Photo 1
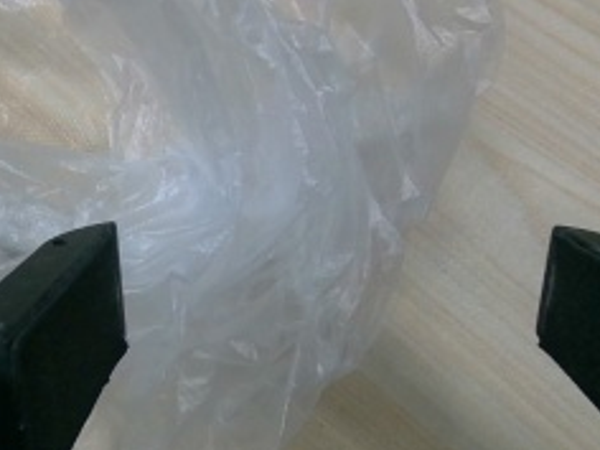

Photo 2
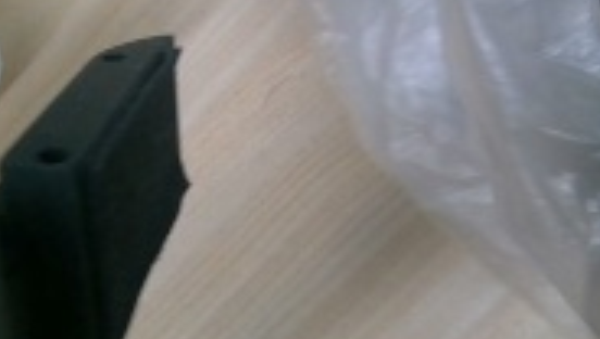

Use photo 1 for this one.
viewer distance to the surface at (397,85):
160mm.
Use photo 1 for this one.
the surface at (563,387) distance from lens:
140mm.
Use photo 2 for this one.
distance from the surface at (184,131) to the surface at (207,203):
18mm.
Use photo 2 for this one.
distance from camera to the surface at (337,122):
172mm.
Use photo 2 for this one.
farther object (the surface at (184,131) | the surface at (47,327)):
The surface at (184,131).
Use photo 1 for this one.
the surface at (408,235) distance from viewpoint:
150mm.
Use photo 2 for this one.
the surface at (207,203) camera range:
174mm.
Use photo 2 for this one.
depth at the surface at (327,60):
171mm.
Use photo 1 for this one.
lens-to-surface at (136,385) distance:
130mm.
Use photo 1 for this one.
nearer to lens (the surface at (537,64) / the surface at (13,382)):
The surface at (13,382).
